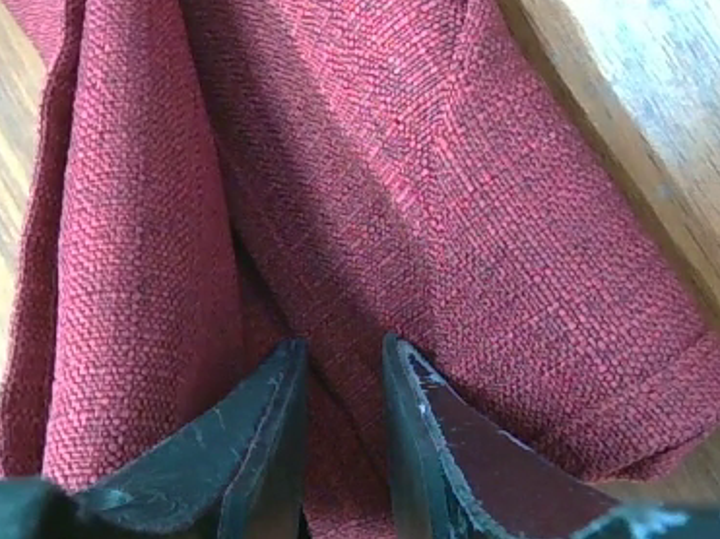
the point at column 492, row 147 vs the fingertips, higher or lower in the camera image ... higher
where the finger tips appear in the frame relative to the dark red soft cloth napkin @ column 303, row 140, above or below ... below
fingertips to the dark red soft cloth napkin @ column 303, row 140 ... 0.042 m
